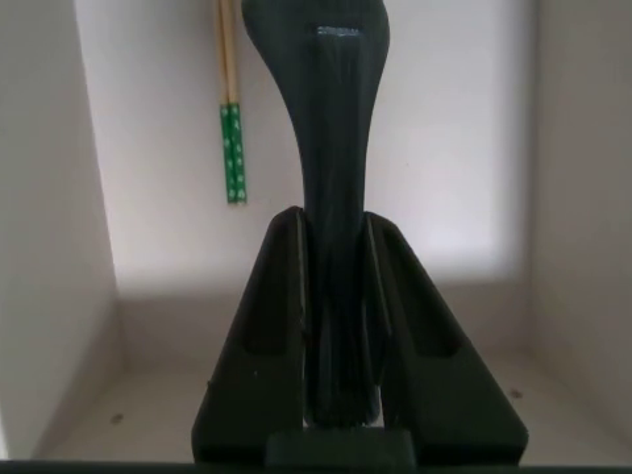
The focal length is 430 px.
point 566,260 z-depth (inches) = 11.4
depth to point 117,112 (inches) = 12.6
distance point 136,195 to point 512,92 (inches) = 11.6
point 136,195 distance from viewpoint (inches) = 13.1
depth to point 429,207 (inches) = 13.3
